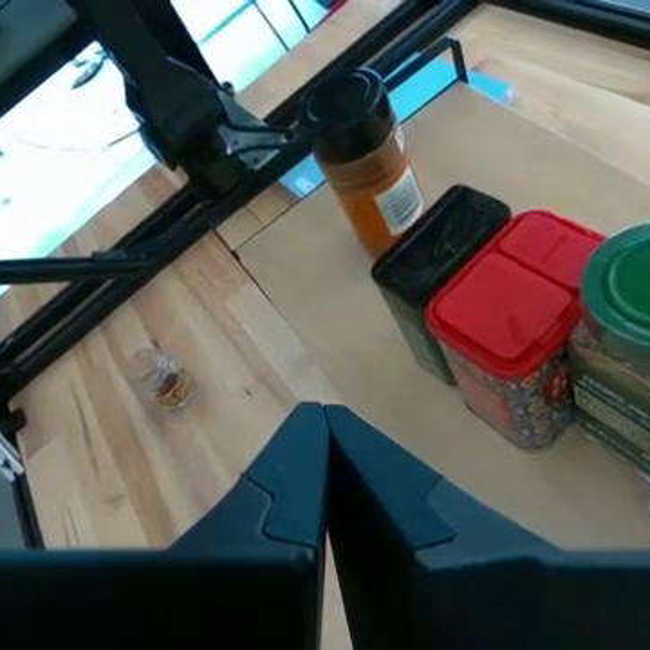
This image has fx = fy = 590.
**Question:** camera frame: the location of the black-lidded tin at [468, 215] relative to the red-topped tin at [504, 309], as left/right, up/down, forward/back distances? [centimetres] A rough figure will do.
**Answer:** left: 0, up: 4 and forward: 3

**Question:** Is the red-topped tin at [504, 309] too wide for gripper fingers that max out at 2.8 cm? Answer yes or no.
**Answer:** Yes

